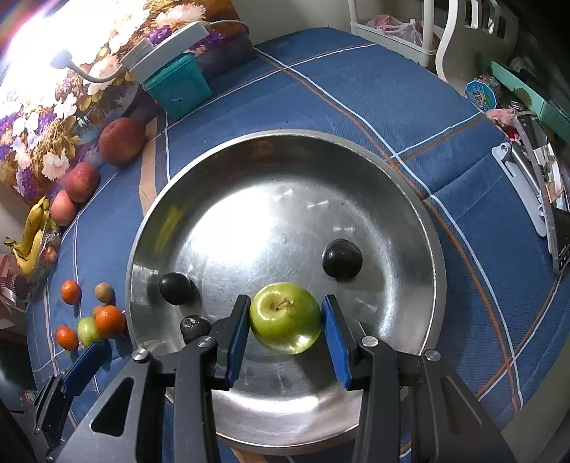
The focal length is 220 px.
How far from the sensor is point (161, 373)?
6.4 centimetres

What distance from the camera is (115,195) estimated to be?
244 millimetres

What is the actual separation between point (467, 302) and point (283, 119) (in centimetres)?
24.2

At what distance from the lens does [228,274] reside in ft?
0.555

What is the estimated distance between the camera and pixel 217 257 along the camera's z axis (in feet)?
0.577

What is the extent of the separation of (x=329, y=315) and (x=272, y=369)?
0.244ft

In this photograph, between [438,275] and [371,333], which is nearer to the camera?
[438,275]

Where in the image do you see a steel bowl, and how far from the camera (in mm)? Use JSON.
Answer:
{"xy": [420, 228], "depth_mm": 115}

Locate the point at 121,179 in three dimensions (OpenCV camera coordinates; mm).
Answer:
(-246, -98, 252)

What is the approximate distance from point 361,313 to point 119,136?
0.361m

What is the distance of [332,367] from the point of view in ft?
0.427

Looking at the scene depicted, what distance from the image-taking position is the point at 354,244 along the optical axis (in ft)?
0.460

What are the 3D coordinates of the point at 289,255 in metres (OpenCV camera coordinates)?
(0.003, 0.008, 0.163)

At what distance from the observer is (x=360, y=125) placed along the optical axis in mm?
183

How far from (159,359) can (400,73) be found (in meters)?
0.379

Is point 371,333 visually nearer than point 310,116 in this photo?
Yes

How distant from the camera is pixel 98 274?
21.0cm

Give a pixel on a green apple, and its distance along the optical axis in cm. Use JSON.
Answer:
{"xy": [285, 322], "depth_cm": 9.7}

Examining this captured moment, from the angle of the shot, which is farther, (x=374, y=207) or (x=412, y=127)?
(x=412, y=127)
